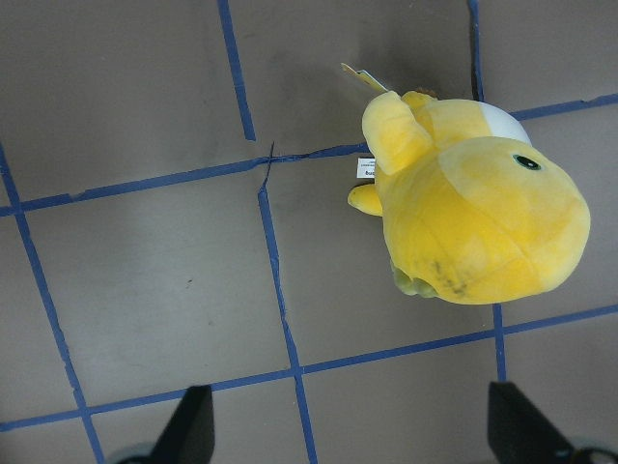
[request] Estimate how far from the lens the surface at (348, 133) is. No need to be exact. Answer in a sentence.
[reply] It's roughly 0.45 meters from the lens.
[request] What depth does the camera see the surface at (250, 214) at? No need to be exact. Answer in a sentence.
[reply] The surface at (250, 214) sits about 0.46 meters away.
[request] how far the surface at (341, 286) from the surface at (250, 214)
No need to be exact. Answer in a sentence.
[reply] My estimate is 0.13 meters.
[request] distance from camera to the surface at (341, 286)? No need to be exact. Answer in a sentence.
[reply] The camera is 0.49 meters from the surface at (341, 286).
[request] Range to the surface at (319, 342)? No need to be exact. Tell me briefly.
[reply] 0.50 meters or so.
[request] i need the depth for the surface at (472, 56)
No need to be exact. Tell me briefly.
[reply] 0.44 meters or so.
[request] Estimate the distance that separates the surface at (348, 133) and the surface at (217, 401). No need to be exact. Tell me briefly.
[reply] Roughly 0.33 meters in a straight line.
